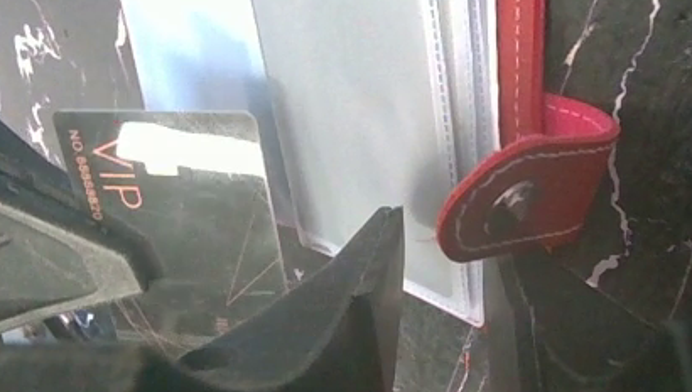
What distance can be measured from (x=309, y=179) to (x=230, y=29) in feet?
0.15

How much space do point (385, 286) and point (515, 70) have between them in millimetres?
44

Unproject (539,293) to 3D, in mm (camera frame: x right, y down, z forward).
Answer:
(26, 13, 95)

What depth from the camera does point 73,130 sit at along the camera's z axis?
19.1cm

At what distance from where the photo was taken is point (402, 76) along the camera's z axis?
0.15 metres

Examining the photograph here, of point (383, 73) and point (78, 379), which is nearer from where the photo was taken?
point (78, 379)

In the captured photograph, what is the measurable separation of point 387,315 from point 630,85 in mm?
57

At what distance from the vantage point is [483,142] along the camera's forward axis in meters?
0.14

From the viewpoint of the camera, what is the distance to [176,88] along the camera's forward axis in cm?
22.9

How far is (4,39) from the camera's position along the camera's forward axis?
36.7 cm

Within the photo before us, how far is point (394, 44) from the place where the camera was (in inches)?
5.73

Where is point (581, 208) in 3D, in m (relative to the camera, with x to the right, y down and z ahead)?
(0.042, 0.002, 0.127)

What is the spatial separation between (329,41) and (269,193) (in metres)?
0.05

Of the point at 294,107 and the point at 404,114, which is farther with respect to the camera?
the point at 294,107

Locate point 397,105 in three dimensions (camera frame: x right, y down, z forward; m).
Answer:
(0.011, -0.019, 0.152)

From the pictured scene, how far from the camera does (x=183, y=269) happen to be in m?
0.20

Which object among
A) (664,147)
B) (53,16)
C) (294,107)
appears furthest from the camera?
(53,16)

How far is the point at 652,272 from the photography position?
0.426ft

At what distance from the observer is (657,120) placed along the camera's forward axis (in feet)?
0.38

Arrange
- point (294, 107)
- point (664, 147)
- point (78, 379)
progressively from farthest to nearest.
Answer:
point (294, 107)
point (664, 147)
point (78, 379)

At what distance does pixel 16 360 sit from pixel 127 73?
251 millimetres

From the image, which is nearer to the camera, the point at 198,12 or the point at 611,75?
the point at 611,75
